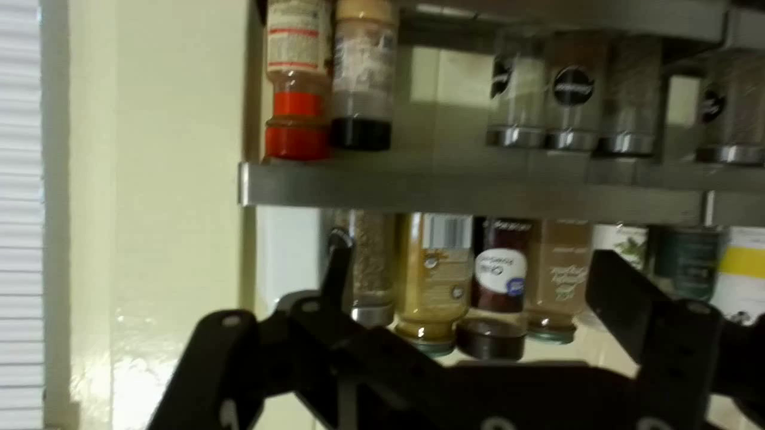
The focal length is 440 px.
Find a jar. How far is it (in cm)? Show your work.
Location: (434, 233)
Edge pixels: (396, 283), (469, 285)
Span in pixels = √((469 - 396)² + (285 - 283)²) = 73 px
Actual span ≈ 5.0 cm
Distance = focal length · actual span / span in pixels = 440 · 5.0 / 73 = 30.1 cm
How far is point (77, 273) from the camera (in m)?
0.406
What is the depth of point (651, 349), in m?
0.092
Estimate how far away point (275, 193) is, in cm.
24.9
